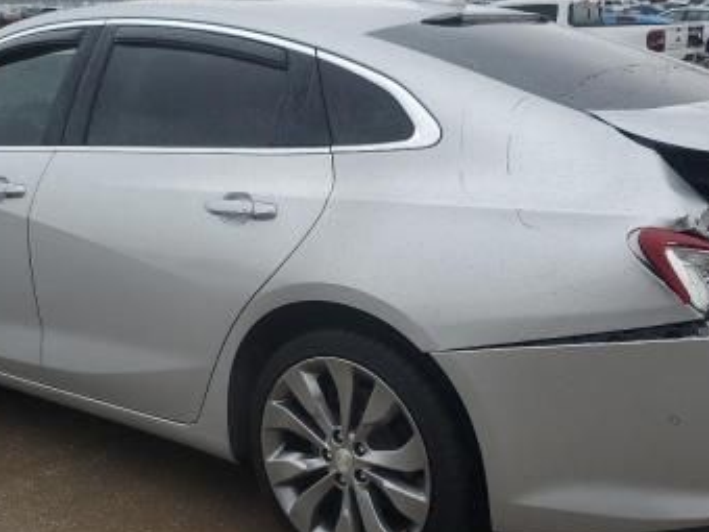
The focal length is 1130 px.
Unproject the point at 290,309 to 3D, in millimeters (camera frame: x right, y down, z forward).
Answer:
(-176, 122, 3121)

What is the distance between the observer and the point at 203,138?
3.45 meters

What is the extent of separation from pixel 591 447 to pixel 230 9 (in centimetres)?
189

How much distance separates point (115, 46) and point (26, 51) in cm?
49

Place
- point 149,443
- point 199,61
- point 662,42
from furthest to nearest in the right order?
point 662,42
point 149,443
point 199,61

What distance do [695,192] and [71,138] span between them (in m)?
2.10

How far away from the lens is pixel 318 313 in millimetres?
3074

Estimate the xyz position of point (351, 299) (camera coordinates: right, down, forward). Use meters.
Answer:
(-0.01, 0.09, 2.93)

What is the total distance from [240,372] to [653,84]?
4.91 feet

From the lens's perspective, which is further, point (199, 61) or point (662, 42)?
point (662, 42)

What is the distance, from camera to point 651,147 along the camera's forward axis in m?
2.76

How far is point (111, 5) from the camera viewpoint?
13.2 feet

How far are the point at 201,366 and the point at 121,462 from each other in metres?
0.90

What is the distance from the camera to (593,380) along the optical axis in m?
2.60

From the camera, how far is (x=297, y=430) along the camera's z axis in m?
3.16

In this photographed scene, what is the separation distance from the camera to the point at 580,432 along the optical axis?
266 cm

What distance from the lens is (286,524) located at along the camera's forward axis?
130 inches

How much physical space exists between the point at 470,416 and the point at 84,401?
5.17 ft

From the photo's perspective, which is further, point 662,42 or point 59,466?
point 662,42

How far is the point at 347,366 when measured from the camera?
9.84ft

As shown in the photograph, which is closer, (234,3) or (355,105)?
(355,105)

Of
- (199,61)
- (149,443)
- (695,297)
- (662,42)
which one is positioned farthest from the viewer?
(662,42)

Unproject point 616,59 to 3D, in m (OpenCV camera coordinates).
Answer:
(0.83, -0.66, 3.64)
